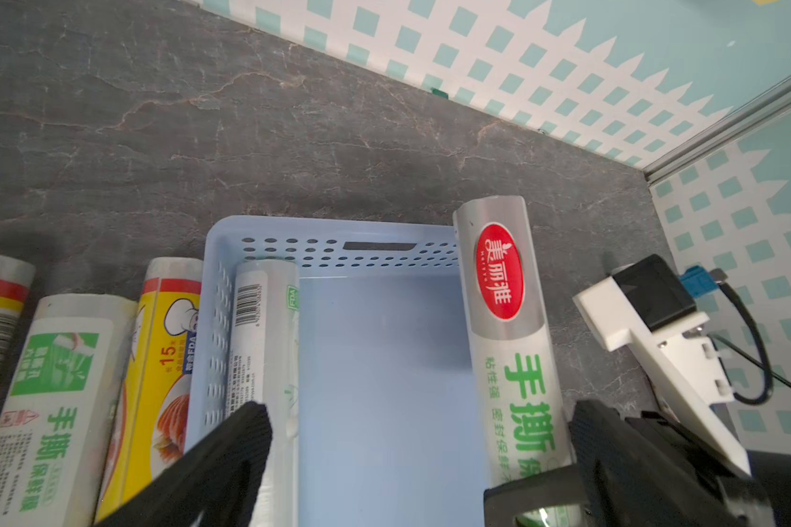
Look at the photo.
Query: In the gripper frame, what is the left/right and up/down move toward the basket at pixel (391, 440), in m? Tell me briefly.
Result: It's 0.021 metres to the left and 0.182 metres down.
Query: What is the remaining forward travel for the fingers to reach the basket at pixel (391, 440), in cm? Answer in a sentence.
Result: In the gripper's forward direction, the gap from the tips to the basket at pixel (391, 440) measures 11.2 centimetres.
